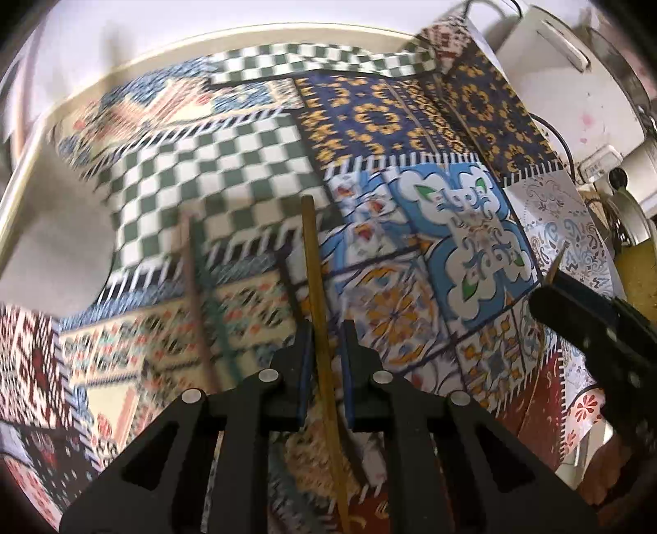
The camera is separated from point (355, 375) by 83 millimetres.
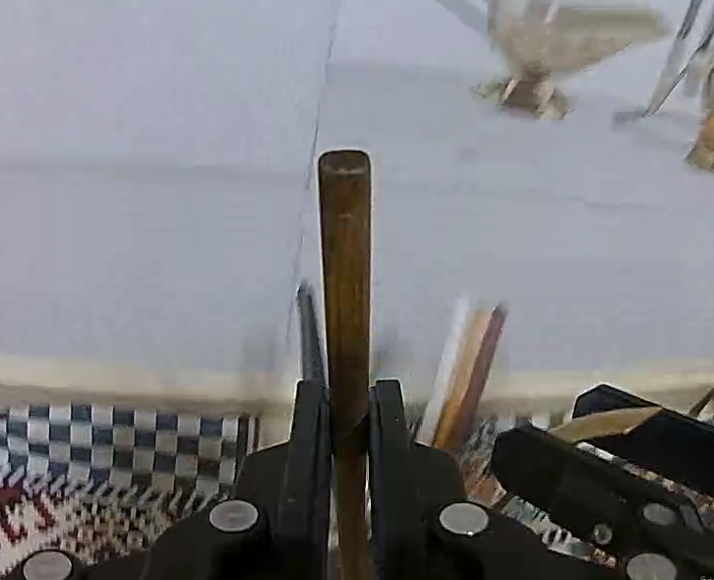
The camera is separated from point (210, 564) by 74 millimetres.
